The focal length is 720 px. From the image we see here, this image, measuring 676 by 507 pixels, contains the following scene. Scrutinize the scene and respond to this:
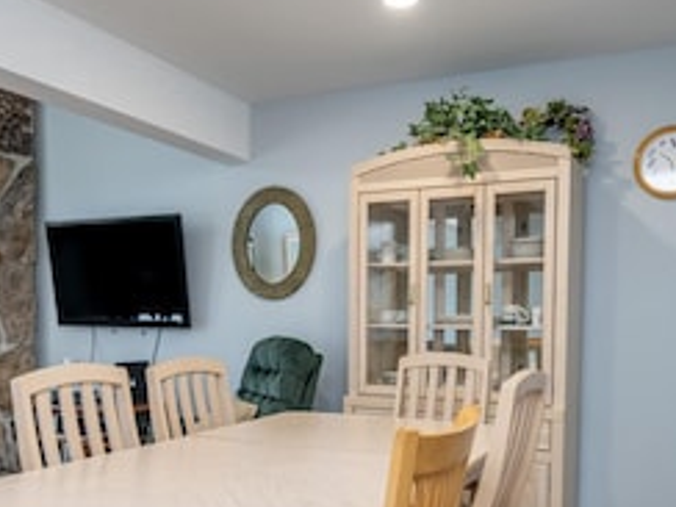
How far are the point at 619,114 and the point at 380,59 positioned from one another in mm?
1192

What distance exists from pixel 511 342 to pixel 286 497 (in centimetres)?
209

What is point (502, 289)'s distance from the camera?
3450 millimetres

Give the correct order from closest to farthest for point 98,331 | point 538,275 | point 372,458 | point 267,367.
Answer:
point 372,458 → point 538,275 → point 267,367 → point 98,331

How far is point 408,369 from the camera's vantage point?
2909 millimetres

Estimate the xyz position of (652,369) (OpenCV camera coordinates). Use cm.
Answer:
(151, 57, 336)

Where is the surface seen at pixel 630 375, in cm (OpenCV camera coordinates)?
(142, 61, 340)

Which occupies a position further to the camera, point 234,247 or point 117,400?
point 234,247

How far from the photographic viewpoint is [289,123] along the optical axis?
4392 millimetres

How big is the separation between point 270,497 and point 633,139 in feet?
8.92

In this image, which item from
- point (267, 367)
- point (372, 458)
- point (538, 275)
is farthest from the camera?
point (267, 367)

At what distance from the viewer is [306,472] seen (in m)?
1.80

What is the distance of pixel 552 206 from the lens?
10.6 ft

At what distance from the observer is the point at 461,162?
3.41 meters

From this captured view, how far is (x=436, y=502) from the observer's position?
1.33 metres

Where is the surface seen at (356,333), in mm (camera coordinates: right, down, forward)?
(94, 428, 3616)

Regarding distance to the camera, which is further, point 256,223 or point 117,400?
point 256,223

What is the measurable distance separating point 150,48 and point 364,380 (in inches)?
75.9

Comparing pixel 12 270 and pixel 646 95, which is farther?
pixel 12 270

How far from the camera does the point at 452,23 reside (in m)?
3.30

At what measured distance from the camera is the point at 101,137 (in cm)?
511

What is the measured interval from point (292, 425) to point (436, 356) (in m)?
0.64

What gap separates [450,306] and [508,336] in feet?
1.05
